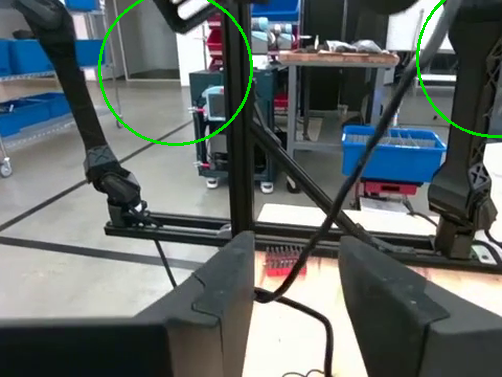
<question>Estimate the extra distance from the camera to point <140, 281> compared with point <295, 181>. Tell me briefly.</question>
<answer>By about 1.14 m.</answer>
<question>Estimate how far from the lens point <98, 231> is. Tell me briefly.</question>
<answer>2.10 m or so.</answer>
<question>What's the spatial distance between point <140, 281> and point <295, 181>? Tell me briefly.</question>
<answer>It comes to 1.37 m.</answer>
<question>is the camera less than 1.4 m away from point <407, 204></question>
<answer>no</answer>
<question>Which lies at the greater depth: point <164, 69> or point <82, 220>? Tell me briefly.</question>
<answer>Point <164, 69> is the farther one.</answer>
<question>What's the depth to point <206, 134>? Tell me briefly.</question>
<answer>2.56 m.</answer>
